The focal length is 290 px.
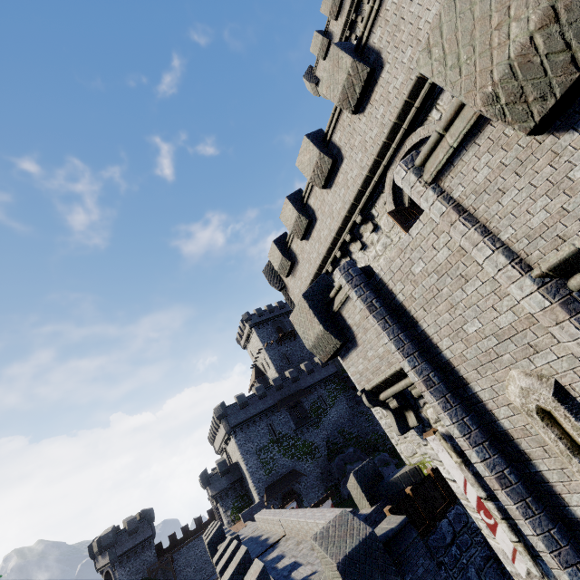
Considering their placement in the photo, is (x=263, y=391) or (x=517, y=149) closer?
(x=517, y=149)

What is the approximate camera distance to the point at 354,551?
7.39 meters

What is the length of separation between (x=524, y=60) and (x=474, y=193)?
165 cm

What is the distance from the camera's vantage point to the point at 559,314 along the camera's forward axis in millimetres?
3826

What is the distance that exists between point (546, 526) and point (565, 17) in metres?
7.09

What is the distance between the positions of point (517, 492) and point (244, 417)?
4024cm

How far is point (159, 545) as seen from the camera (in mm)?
43000

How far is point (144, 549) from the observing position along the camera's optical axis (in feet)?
132

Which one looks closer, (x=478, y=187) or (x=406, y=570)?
(x=478, y=187)

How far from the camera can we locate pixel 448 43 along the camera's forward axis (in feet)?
11.8

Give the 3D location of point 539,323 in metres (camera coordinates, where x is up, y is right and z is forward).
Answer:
(-0.53, 3.87, 4.50)

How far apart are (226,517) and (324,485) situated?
1424 centimetres

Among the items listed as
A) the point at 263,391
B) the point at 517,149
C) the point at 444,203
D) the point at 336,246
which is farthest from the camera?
the point at 263,391

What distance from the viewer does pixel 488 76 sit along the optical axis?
335 centimetres

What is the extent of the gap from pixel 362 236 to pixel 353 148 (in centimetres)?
329

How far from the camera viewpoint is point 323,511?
14453 mm

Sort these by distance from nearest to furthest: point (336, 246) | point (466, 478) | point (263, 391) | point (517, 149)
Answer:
point (517, 149) → point (466, 478) → point (336, 246) → point (263, 391)

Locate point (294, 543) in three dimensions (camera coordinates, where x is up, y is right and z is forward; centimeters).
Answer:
(-1432, 28, 1639)

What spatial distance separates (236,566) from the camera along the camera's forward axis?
11.3 m

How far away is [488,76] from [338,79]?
7686 millimetres

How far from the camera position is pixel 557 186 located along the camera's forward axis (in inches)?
142

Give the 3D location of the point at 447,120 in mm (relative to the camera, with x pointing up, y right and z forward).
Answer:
(2582, 2389, 4406)
